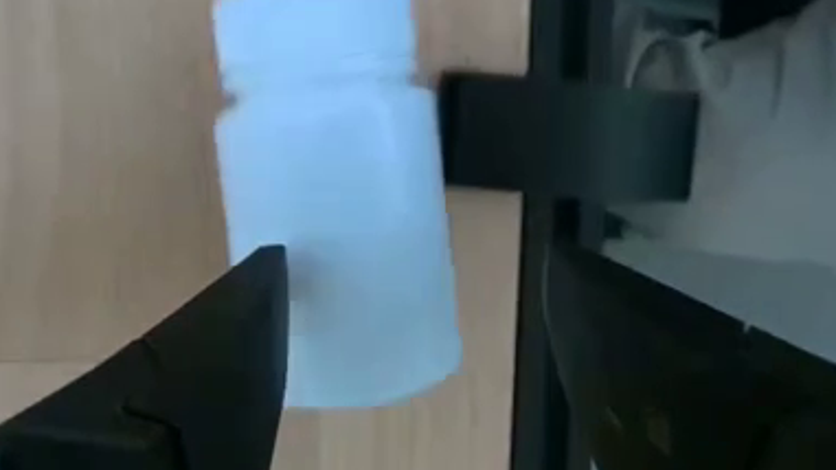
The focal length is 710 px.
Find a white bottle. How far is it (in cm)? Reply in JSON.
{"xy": [328, 126], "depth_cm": 11.2}
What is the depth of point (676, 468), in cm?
7.1
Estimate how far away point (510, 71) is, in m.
0.156
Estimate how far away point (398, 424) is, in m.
0.155
